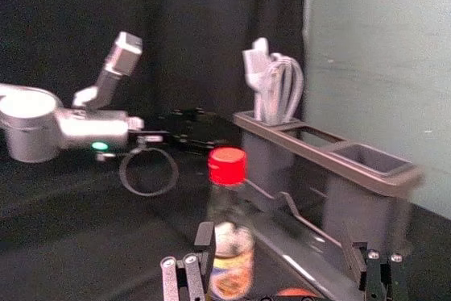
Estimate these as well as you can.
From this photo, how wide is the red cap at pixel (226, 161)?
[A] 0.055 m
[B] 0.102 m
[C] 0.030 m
C
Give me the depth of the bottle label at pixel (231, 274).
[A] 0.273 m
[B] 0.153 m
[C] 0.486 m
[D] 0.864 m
A
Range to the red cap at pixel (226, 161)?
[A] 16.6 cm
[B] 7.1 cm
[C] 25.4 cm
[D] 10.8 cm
C
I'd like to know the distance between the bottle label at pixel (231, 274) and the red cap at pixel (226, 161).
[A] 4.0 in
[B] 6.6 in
A
